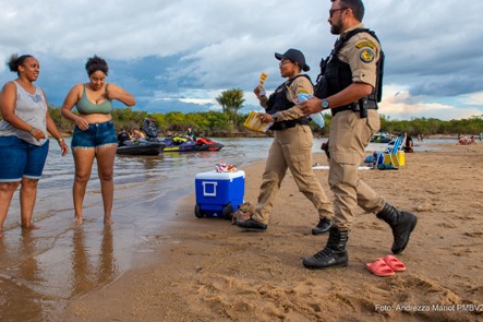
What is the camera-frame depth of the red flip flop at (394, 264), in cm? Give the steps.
Edge pixels: (386, 255), (403, 271)
Real size across the line of sight ≈ 17.9 cm
Size in pixels = √((403 - 386)² + (271 - 255)²) = 23 px
Focal length ≈ 400 px
Distance = focal length · real size / size in pixels = 400 · 17.9 / 23 = 311.3 cm
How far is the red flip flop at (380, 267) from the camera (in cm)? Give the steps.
Edge pixels: (366, 268), (392, 268)
Real size across the line of sight ≈ 19.8 cm
Size in pixels = 392 - 366 = 26 px
Distance = focal length · real size / size in pixels = 400 · 19.8 / 26 = 304.6 cm
